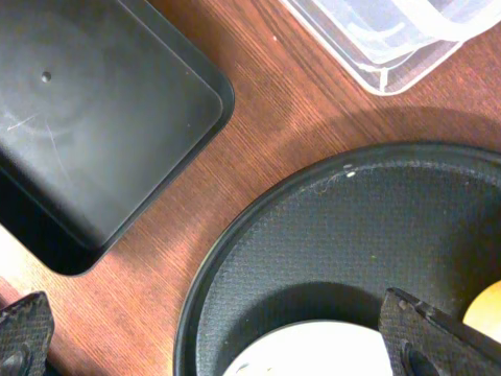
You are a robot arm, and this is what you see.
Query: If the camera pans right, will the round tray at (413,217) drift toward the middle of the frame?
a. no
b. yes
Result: b.
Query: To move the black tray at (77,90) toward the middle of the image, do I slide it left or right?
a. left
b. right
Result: b.
